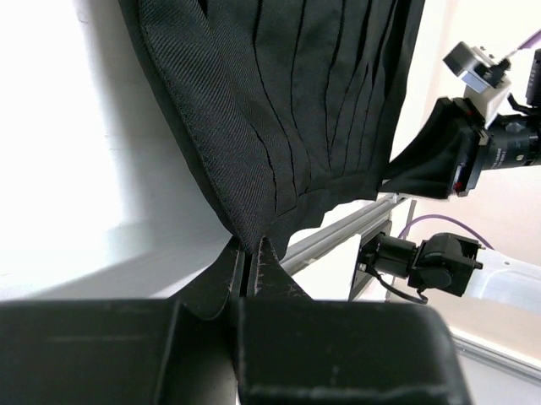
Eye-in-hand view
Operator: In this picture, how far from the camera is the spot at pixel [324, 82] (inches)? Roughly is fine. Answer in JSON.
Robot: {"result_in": 10}
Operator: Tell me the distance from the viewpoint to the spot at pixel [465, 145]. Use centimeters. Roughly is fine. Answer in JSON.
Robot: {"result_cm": 34}
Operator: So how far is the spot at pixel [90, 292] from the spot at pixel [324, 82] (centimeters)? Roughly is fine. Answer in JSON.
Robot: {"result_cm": 21}
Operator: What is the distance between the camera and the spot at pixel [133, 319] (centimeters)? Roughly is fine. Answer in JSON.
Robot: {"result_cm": 3}
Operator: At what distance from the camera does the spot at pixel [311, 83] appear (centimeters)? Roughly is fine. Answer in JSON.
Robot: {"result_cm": 24}
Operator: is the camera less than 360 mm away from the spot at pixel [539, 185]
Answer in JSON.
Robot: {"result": false}
